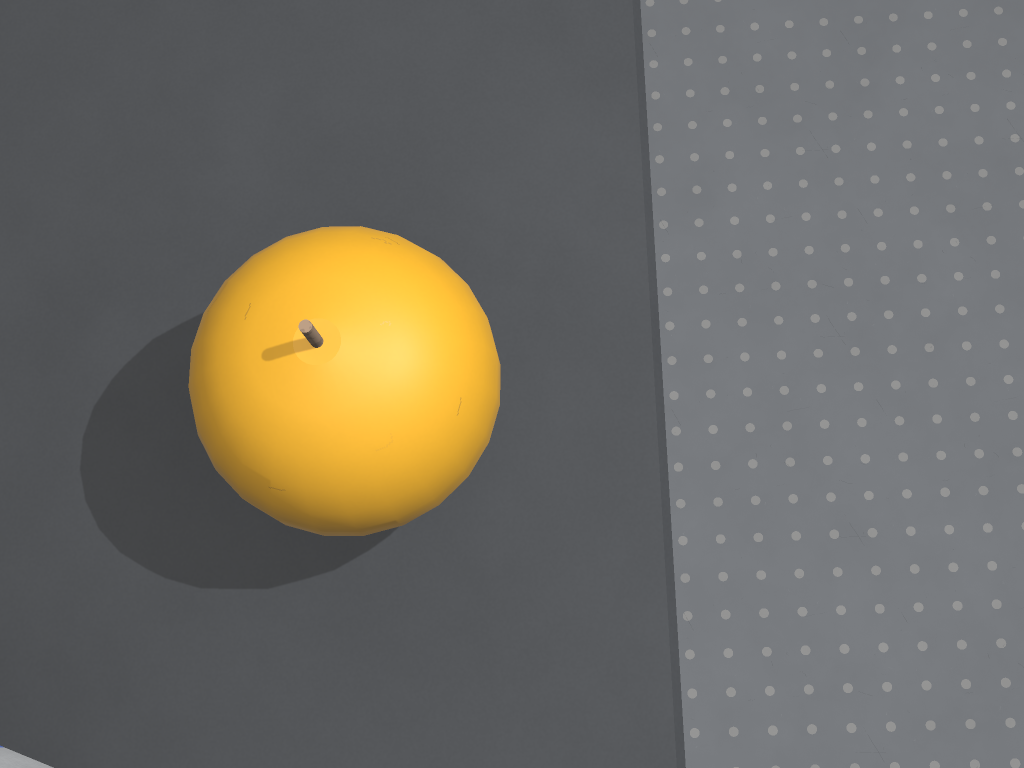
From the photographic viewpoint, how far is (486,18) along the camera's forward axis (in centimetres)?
35.0

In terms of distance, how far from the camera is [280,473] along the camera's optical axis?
274 millimetres

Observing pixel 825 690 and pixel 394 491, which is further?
pixel 825 690

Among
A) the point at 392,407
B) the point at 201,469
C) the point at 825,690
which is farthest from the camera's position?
the point at 825,690

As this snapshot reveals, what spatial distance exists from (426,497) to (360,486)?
0.64 inches

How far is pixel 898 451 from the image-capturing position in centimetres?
114.9

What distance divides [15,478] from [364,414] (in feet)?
0.354

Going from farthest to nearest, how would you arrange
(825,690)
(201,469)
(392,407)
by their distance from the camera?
1. (825,690)
2. (201,469)
3. (392,407)

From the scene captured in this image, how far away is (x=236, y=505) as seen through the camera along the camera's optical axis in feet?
1.064

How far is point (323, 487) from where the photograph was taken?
0.274m

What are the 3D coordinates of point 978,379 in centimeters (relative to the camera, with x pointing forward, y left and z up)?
(115.9, -38.1, 0.4)

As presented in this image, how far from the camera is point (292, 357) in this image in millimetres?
270

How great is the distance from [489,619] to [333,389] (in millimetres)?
74

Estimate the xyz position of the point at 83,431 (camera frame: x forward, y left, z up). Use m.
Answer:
(0.332, 0.100, -0.011)

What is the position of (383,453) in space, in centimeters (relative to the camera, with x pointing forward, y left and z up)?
(27.2, 2.5, -1.3)

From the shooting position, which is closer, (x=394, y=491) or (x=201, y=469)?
(x=394, y=491)

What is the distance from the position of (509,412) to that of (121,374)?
0.092 m

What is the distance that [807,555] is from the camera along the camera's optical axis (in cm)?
113.4

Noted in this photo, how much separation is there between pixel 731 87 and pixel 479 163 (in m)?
0.944

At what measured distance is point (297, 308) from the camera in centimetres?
27.3

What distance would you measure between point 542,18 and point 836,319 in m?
0.873

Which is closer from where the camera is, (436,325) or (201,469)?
(436,325)

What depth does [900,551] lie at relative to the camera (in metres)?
1.129
